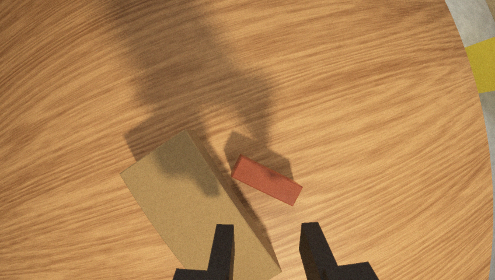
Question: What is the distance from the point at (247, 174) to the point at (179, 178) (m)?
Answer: 0.05 metres

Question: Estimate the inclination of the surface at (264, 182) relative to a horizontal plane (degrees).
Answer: 0°

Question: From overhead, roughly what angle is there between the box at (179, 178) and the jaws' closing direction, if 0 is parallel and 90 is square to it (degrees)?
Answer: 58°

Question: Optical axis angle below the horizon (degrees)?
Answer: 86°

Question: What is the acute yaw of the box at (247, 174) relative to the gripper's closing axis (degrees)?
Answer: 27°

